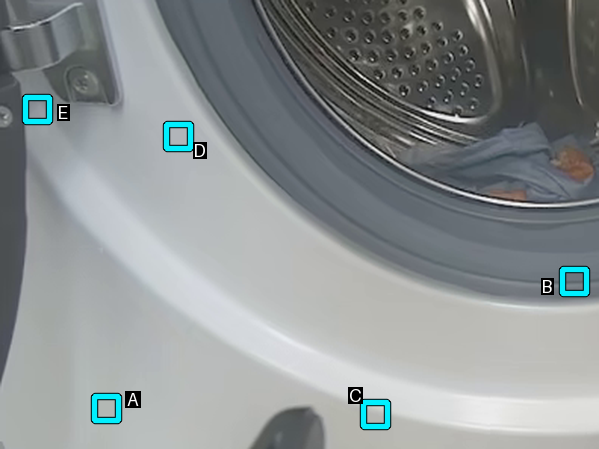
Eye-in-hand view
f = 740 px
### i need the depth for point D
about 349 mm

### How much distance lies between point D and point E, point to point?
about 55 mm

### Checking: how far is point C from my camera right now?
about 397 mm

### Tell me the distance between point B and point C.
about 128 mm

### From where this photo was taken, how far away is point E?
about 347 mm

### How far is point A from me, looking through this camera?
about 429 mm

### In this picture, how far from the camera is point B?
about 351 mm

